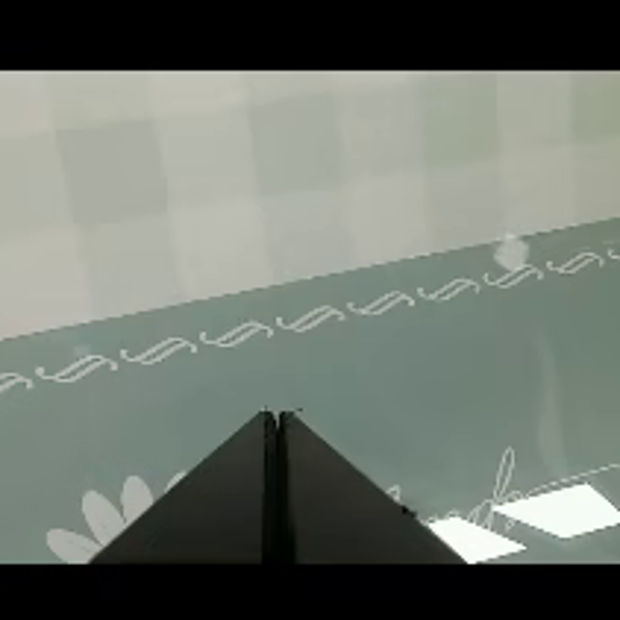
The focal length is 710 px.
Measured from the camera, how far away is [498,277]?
1.147 feet

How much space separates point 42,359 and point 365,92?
0.595 ft

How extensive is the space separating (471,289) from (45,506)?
220 millimetres

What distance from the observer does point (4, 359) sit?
0.942 ft

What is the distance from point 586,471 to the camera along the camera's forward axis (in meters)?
0.381

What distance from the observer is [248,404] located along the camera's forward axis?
0.320 m

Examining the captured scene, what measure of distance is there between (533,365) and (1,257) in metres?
0.256

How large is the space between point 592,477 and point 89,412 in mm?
264

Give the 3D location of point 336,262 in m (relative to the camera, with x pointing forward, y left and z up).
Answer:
(0.324, -0.012, 0.021)

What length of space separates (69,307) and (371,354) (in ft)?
0.455

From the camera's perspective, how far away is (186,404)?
31.2 centimetres

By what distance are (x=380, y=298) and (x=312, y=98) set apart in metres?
0.095

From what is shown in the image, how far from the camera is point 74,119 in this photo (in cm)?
28.2

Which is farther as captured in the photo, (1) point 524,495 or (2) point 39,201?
(1) point 524,495

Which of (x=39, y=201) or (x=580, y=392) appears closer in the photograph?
(x=39, y=201)

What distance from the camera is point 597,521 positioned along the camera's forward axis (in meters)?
0.388

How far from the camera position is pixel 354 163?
319 mm

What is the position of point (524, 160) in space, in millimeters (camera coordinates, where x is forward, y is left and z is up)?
(344, -103, 72)

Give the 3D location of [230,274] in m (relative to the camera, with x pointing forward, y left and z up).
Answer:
(0.310, 0.035, 0.016)

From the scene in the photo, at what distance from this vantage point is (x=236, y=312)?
0.313 m

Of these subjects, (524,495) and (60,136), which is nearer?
(60,136)
